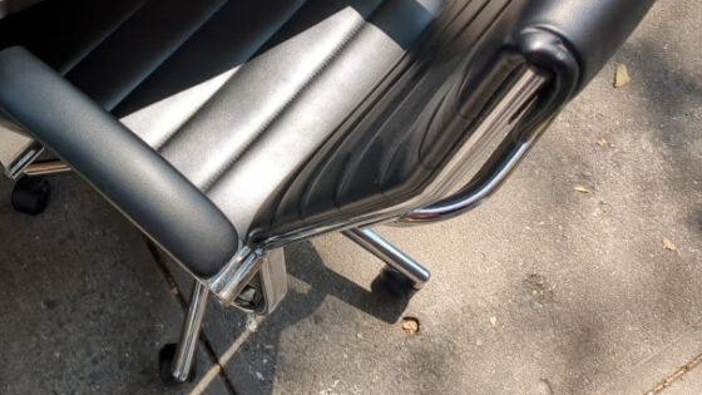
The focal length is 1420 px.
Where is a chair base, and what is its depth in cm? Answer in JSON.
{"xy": [391, 258], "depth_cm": 199.3}
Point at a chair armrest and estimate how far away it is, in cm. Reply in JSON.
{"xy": [110, 159], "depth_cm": 142.8}
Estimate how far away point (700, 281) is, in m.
2.101
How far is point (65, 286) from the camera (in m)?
2.042
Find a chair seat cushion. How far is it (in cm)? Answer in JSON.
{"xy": [238, 40], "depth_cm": 170.8}
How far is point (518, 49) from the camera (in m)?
1.120
